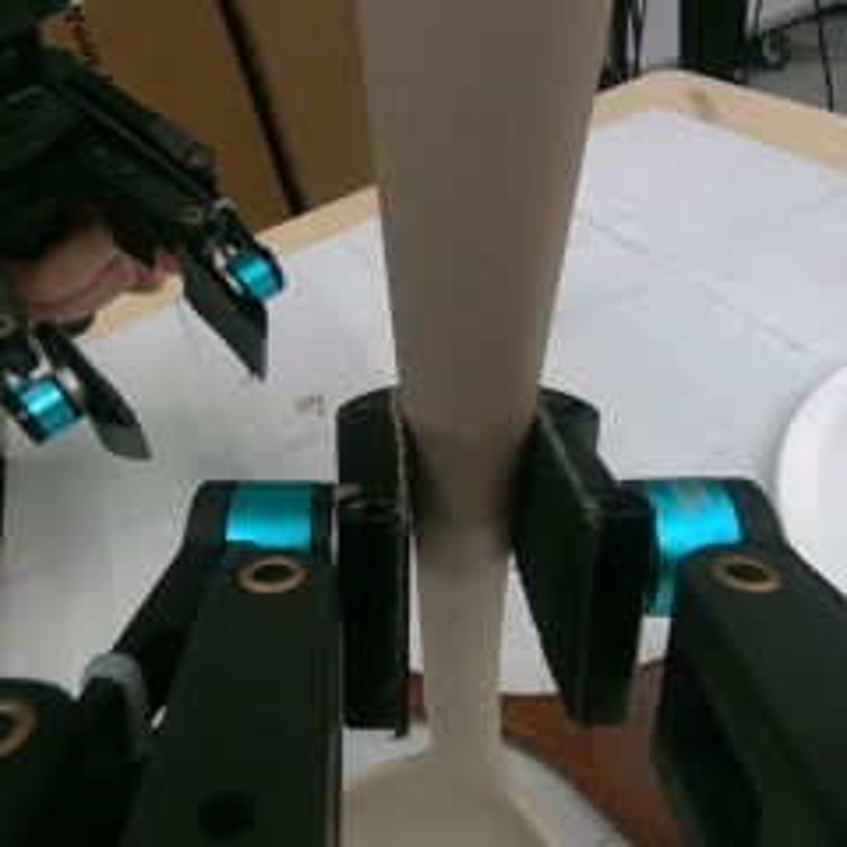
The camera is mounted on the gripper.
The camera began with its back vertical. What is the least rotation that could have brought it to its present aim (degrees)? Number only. 40
